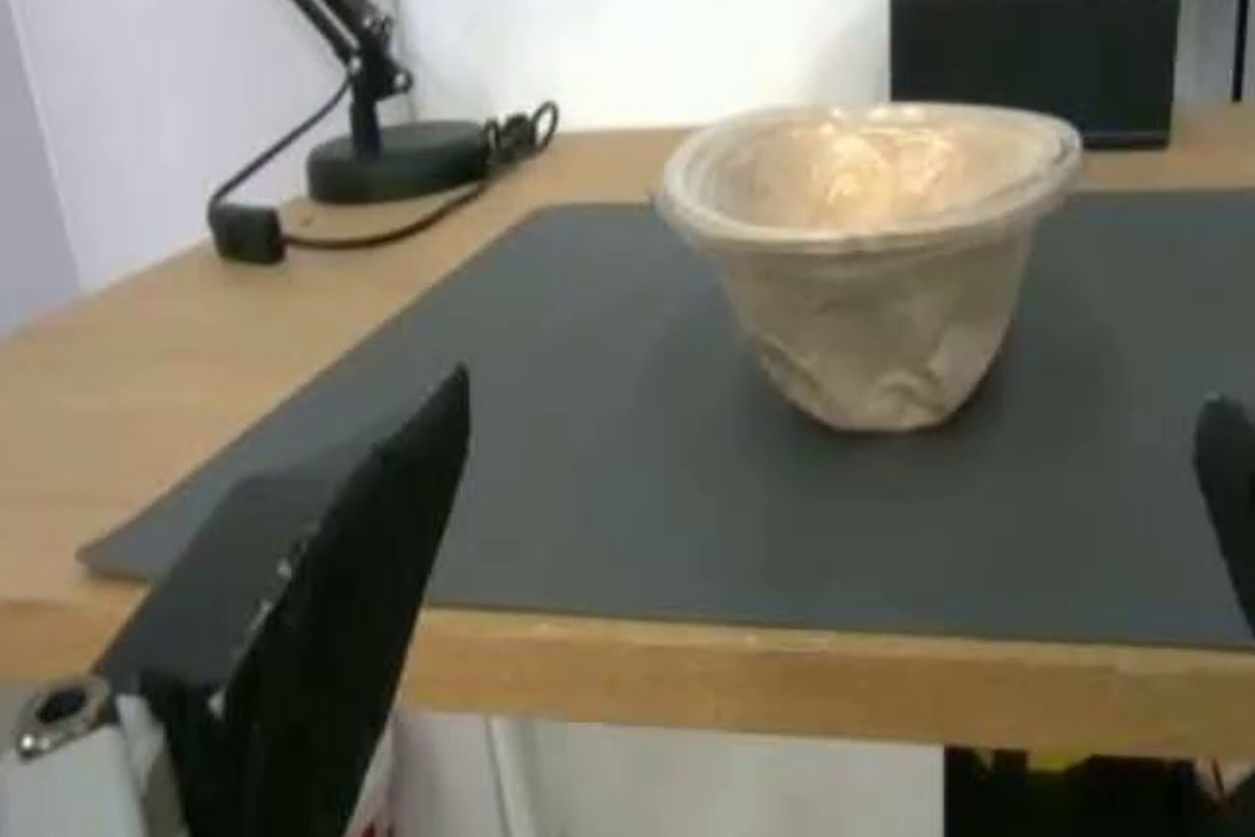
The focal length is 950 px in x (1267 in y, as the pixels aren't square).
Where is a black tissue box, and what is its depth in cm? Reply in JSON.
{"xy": [1079, 45], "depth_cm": 65.7}
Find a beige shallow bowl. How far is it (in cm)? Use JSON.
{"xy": [865, 235], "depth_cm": 26.2}
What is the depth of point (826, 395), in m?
0.320
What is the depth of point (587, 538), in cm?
30.7
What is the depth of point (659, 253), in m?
0.537
